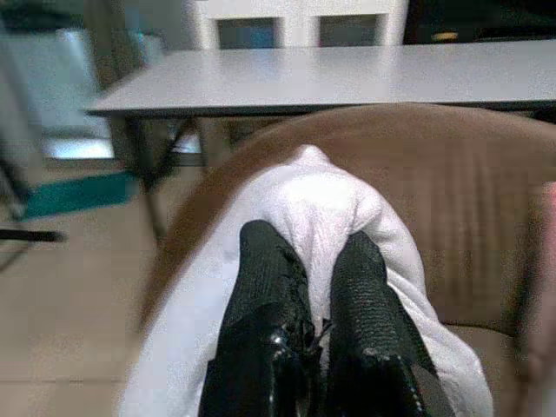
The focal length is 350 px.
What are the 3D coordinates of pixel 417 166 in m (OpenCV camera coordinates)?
(0.220, -0.061, 0.560)

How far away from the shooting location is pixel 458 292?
58.1 cm

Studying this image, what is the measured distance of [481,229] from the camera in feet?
1.817

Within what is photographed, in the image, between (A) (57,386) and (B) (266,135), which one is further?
(A) (57,386)

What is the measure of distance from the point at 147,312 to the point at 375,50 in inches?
39.17

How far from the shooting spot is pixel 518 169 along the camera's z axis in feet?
1.776

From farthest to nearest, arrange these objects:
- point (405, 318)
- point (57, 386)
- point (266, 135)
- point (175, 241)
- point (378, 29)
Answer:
point (378, 29), point (57, 386), point (266, 135), point (175, 241), point (405, 318)

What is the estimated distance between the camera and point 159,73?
3.055ft

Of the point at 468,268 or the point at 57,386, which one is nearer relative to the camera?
the point at 468,268

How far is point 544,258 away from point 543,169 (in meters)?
0.143

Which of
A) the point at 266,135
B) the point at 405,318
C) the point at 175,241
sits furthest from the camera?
the point at 266,135

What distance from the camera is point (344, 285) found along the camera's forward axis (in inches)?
2.59

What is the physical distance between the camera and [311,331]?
0.063m

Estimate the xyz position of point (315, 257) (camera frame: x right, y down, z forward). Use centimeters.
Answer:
(0.8, 1.1, 7.3)

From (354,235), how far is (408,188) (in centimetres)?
51.9

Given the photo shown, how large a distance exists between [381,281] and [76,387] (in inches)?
43.21

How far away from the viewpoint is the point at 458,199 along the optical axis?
1.823 feet

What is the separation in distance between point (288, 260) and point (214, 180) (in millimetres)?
462

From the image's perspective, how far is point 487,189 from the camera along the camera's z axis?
54.9cm

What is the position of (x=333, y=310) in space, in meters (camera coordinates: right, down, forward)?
(0.010, 0.019, 0.064)

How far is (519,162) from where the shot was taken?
542 mm

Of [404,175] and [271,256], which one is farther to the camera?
[404,175]

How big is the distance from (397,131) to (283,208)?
53.7 cm
